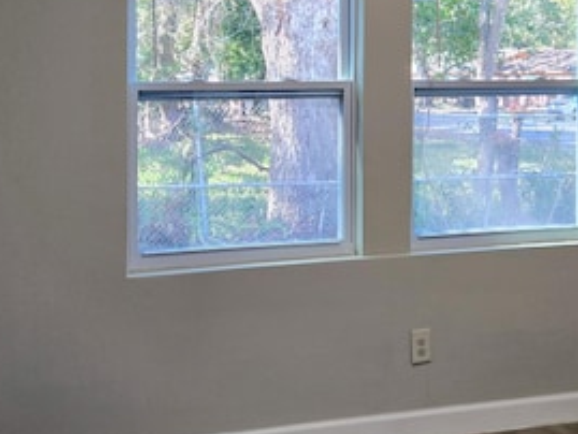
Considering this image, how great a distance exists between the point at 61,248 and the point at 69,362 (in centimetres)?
39

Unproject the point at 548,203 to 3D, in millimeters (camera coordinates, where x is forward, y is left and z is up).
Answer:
(3617, -1103, 66)

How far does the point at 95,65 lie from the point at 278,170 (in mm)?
793

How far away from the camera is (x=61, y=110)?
2849 millimetres

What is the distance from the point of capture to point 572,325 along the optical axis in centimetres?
361

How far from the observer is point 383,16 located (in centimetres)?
317

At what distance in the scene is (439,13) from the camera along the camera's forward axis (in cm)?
331

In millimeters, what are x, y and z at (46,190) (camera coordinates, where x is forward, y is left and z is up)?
(2873, 828, 95)

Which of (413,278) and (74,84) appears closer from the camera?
(74,84)

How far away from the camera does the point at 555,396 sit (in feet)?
11.9

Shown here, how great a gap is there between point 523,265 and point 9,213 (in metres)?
2.01

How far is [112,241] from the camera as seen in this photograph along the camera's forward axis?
9.72 feet

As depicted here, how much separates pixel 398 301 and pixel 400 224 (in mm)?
299

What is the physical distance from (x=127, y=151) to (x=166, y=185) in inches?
8.2

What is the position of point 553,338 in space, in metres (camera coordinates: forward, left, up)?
(3.58, -1.09, -0.49)

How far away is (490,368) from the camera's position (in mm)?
3523

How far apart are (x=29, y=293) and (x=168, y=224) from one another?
535 mm

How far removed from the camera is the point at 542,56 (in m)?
3.52

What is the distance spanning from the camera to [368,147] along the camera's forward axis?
3.23 meters

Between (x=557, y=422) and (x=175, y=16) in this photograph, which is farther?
(x=557, y=422)
